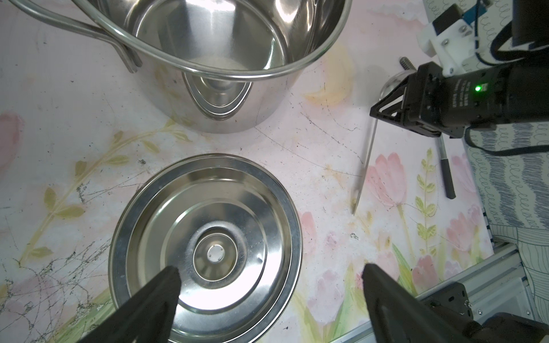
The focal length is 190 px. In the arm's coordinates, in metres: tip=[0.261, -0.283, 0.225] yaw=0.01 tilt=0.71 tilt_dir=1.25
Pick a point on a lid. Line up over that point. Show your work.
Lid: at (210, 219)
Where the gripper would land: (235, 231)
Gap right in the picture ≈ -0.034 m
Gap up in the picture ≈ 0.016 m
Picture right, in the arm's axes = (cos(yaw), sin(yaw)) = (cos(0.01), sin(0.01)) = (1.000, 0.010)
Picture up, in the arm's axes = (-sin(yaw), cos(yaw)) = (-0.010, 1.000)
Move = gap right × picture right + gap up × picture up = -0.034 × (1.000, 0.010) + 0.016 × (-0.010, 1.000) = (-0.034, 0.016) m
Goal = tip + move = (0.261, -0.283) + (-0.034, 0.016) = (0.227, -0.267) m
Distance to move = √((-0.034)² + 0.016²) = 0.038 m
Lined up before the move (within 0.02 m)? 0.038 ≥ 0.02, so no
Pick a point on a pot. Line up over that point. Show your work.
Pot: at (216, 57)
Where the gripper would land: (235, 231)
Gap right in the picture ≈ -0.038 m
Gap up in the picture ≈ 0.261 m
Picture right, in the arm's axes = (cos(yaw), sin(yaw)) = (cos(0.01), sin(0.01)) = (1.000, 0.010)
Picture up, in the arm's axes = (-sin(yaw), cos(yaw)) = (-0.010, 1.000)
Move = gap right × picture right + gap up × picture up = -0.038 × (1.000, 0.010) + 0.261 × (-0.010, 1.000) = (-0.041, 0.261) m
Goal = tip + move = (0.261, -0.283) + (-0.041, 0.261) = (0.220, -0.022) m
Distance to move = √((-0.041)² + 0.261²) = 0.264 m
Lined up before the move (within 0.02 m)? 0.264 ≥ 0.02, so no
